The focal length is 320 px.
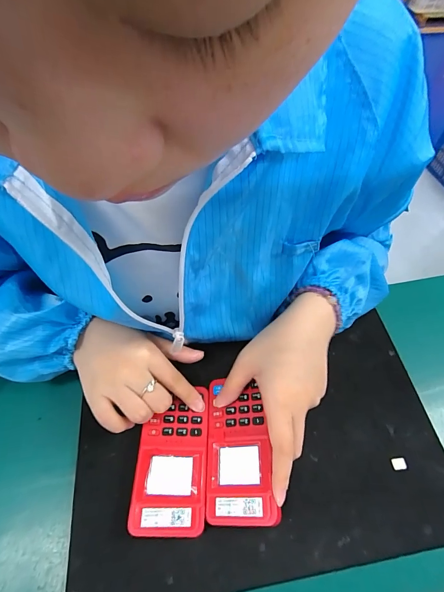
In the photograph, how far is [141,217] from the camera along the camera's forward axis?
23.1 cm

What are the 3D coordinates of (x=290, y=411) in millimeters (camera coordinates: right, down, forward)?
(56, 96, 262)

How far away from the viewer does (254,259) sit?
282mm

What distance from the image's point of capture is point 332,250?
1.042 feet

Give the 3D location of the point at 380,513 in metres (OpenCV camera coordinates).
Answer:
(0.140, 0.191, 0.277)

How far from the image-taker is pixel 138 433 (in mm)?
297

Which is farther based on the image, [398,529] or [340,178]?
[398,529]

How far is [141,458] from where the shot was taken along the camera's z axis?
0.920 feet

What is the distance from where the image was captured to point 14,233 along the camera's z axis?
8.89 inches

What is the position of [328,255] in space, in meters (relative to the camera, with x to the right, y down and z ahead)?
(0.107, -0.040, 0.316)

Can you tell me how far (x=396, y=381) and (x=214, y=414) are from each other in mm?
201

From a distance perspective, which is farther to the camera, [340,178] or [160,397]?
[160,397]

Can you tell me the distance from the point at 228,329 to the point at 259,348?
46 mm

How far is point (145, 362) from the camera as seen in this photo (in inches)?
11.09

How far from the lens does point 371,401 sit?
329mm

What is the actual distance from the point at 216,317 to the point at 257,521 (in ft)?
0.56

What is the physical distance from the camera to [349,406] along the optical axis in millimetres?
327

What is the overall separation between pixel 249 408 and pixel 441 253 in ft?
5.66

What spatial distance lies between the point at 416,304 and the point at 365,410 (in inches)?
9.40

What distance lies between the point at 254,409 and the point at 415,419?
17.2 cm
